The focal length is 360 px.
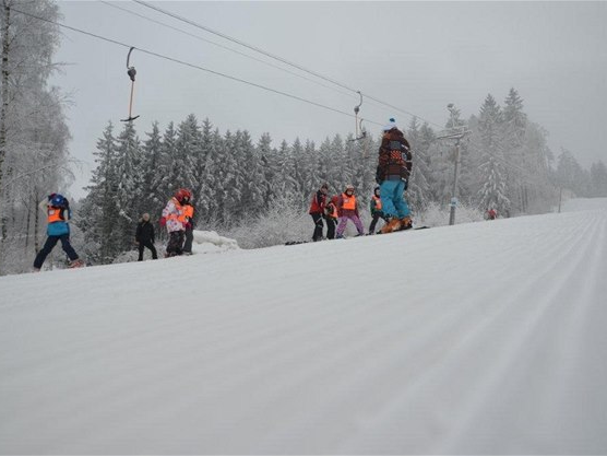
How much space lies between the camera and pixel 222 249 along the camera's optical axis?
38.6 feet

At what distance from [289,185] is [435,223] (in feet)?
78.9

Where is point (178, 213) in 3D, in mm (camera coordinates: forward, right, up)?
(7249, -2461, 284)

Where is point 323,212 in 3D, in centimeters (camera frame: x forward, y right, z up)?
(912, 52, 39)

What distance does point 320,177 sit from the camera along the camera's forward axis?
42579 millimetres

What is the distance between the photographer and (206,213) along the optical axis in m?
35.2

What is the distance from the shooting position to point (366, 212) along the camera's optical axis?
21.4m

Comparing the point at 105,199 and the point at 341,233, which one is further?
the point at 105,199

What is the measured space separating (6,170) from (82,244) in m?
26.5

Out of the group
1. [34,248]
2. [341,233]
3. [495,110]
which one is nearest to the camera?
[341,233]

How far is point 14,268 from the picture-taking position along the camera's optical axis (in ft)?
42.5

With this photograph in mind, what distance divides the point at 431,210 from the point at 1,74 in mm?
20240

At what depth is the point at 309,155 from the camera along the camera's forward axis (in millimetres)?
44618

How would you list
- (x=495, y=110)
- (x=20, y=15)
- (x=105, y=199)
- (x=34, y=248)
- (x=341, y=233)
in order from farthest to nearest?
(x=495, y=110) → (x=105, y=199) → (x=34, y=248) → (x=20, y=15) → (x=341, y=233)

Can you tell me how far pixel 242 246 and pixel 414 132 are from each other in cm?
3208

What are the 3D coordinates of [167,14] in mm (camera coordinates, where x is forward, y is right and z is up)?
(10673, -3938, 6196)

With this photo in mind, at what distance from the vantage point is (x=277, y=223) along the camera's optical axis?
1589cm

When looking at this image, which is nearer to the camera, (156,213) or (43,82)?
(43,82)

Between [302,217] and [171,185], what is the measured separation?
69.8ft

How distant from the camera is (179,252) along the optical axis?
7.27m

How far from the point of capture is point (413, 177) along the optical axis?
38119 mm

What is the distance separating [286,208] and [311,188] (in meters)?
25.3

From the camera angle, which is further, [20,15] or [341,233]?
[20,15]
